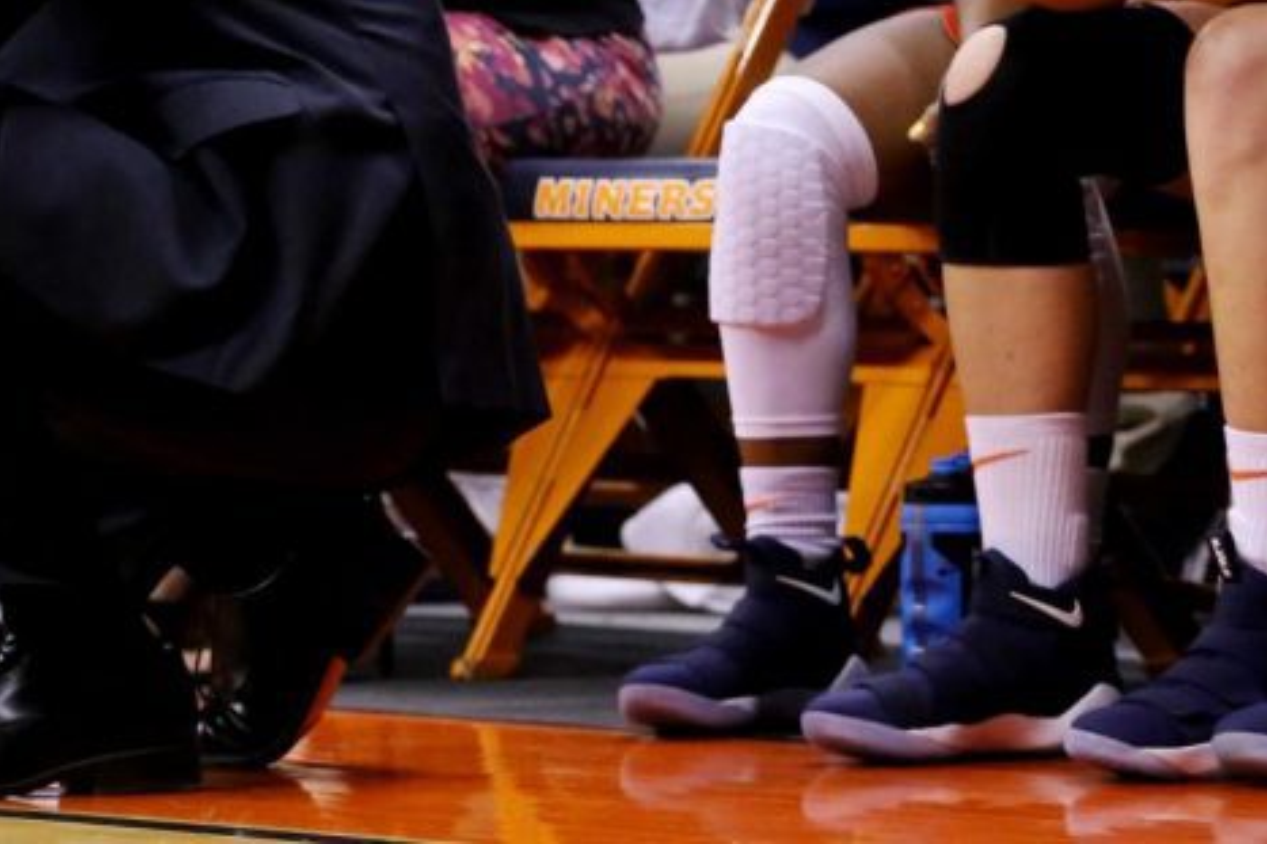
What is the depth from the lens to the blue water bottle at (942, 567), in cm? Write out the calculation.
Opposite edges: (937, 460), (937, 642)
Physical span across the line of sight ≈ 18.3 cm
Apparent span = 642 − 460 = 182 px
Focal length ≈ 7320 px
Depth = focal length × physical span / apparent span = 7320 × 18.3 / 182 = 736.0 cm
